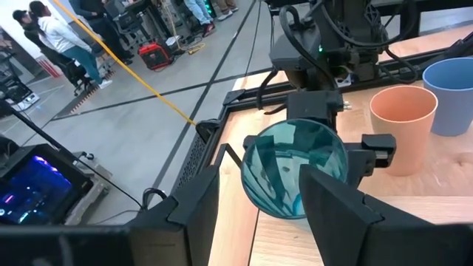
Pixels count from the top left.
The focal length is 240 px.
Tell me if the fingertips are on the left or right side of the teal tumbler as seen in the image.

left

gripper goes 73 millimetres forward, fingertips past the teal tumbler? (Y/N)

N

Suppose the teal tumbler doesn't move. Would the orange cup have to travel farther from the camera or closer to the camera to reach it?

closer

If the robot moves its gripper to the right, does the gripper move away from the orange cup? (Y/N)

N

